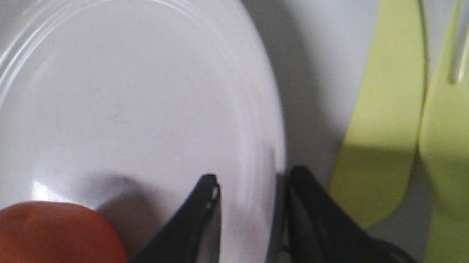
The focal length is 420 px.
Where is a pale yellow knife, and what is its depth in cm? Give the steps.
Location: (387, 106)
Endpoints: (357, 98), (421, 116)
Span in the image = √((421 − 357)² + (116 − 98)²) = 66 px
Real span ≈ 2.0 cm
Depth = focal length × real span / span in the image = 420 × 2.0 / 66 = 12.7 cm
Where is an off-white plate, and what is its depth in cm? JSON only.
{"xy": [124, 80], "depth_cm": 18.6}
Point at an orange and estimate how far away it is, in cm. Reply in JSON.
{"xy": [37, 253], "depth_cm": 13.0}
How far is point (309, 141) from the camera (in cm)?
15.0
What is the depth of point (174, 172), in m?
0.165
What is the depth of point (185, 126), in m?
0.167
